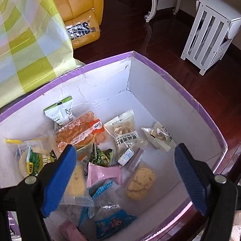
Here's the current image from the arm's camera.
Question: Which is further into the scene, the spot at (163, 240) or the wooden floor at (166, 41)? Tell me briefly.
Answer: It's the wooden floor at (166, 41).

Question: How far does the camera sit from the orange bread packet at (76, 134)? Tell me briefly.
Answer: 0.276 meters.

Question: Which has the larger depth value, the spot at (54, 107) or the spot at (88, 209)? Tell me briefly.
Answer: The spot at (54, 107), it's more distant.

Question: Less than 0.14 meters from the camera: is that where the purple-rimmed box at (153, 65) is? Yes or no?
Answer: No

